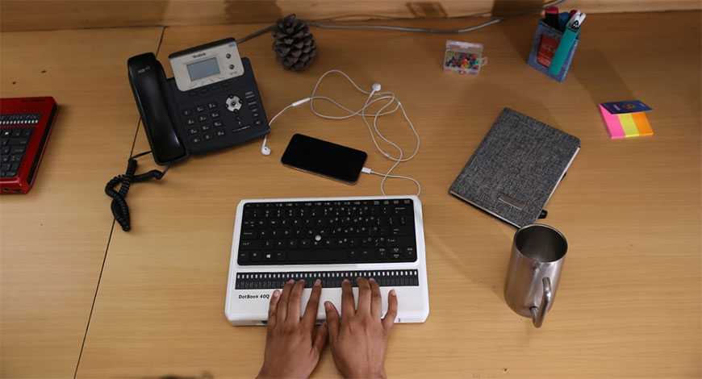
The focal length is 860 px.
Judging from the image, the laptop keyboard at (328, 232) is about twenty-six centimetres long.
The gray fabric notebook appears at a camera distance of one hundred thirty-two centimetres.
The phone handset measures five centimetres across.
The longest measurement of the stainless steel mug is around thirteen centimetres.
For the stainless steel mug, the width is seven centimetres.
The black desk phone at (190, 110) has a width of twenty-one centimetres.
